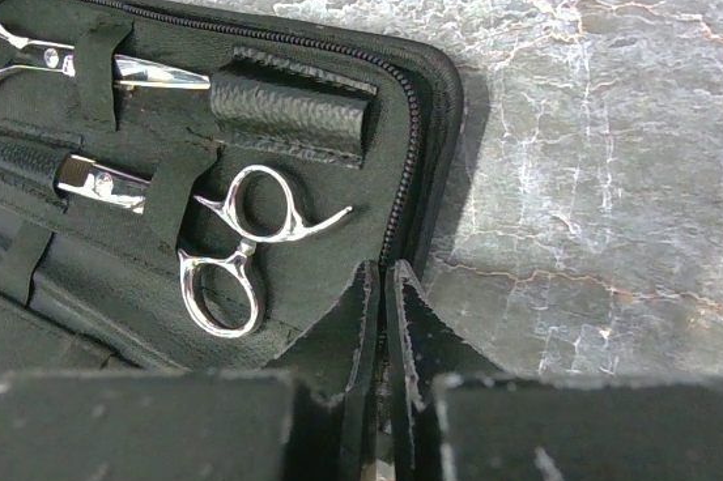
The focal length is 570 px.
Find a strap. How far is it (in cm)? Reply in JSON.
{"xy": [93, 54], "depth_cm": 19.3}
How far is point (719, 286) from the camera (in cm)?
13.3
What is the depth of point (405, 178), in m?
0.149
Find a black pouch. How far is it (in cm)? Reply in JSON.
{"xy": [32, 284], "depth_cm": 21.6}
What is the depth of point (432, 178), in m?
0.153
